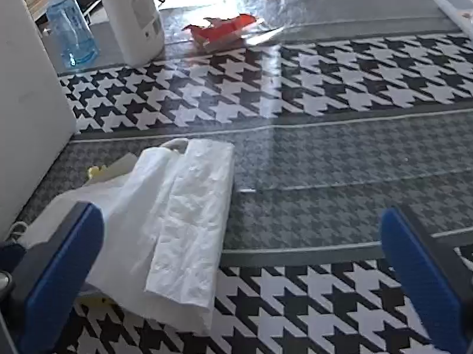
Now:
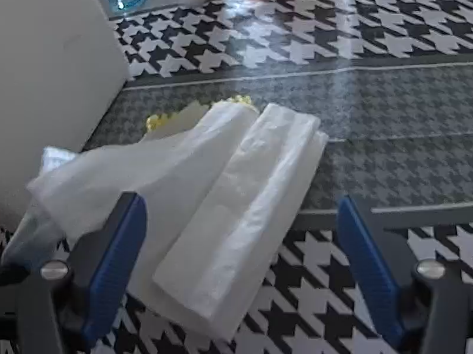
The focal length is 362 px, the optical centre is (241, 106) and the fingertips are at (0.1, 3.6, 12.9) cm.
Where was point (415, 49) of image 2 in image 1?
[329, 108]
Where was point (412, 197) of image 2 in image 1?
[313, 239]
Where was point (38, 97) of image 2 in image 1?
out of view
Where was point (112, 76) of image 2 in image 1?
[60, 129]
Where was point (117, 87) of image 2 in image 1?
[65, 140]
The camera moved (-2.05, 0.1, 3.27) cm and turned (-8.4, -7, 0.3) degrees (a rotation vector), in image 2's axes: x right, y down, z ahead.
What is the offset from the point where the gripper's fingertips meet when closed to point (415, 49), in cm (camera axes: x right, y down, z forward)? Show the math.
In image 1: (329, 108)
Lens distortion: too large to triangulate
Estimated depth ≈ 23.1 cm
Right of the camera ≈ 12.2 cm
Down from the camera ≈ -4.0 cm
Offset = (right, down, depth) - fingertips = (12.2, -4.0, 23.1) - (0.1, 3.6, 12.9) = (12.1, -7.6, 10.2) cm
Between the fingers? no
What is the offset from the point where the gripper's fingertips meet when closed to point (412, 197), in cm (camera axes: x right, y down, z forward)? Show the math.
In image 1: (313, 239)
Lens distortion: too large to triangulate
Estimated depth ≈ 15.9 cm
Right of the camera ≈ 8.4 cm
Down from the camera ≈ 4.5 cm
Offset = (right, down, depth) - fingertips = (8.4, 4.5, 15.9) - (0.1, 3.6, 12.9) = (8.3, 0.9, 3.0) cm
Between the fingers? no
